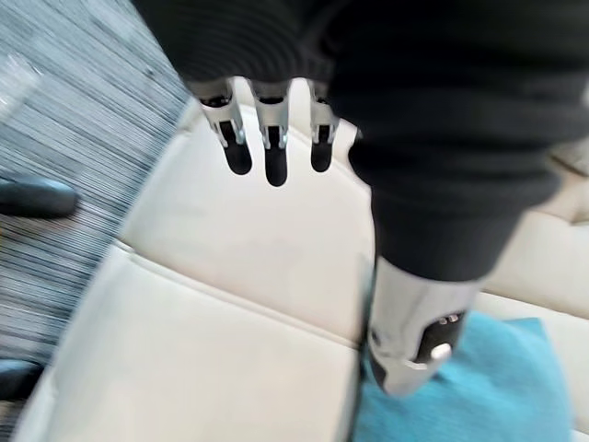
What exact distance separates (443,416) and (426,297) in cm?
30.3

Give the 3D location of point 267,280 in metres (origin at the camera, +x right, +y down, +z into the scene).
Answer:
(-0.035, 0.053, 0.278)

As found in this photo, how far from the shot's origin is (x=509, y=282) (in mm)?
611

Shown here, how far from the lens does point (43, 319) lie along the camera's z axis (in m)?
0.461

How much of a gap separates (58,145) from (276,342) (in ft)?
1.634

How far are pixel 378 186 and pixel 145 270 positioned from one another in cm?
26.8

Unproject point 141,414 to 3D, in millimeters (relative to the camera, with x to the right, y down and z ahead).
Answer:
(-127, 148, 220)

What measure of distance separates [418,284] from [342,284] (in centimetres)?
26.4

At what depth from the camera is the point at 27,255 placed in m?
0.450

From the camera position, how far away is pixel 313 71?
0.074 metres

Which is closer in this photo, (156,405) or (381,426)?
(156,405)

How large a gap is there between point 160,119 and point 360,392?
1.948 feet

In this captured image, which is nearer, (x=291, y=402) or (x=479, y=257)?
(x=479, y=257)

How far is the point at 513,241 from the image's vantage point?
642 mm

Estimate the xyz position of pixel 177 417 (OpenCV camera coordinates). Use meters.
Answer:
(-0.103, 0.156, 0.229)

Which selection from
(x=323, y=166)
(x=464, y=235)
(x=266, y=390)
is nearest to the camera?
(x=464, y=235)

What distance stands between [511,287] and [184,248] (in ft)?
2.172

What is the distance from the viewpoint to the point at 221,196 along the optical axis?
27.8cm

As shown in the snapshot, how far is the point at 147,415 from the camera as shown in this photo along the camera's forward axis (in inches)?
8.71

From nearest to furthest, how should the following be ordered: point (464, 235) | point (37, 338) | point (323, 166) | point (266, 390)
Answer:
point (464, 235)
point (323, 166)
point (266, 390)
point (37, 338)

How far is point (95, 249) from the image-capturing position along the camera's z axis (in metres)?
0.504

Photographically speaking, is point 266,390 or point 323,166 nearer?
point 323,166

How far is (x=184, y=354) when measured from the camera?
0.781ft
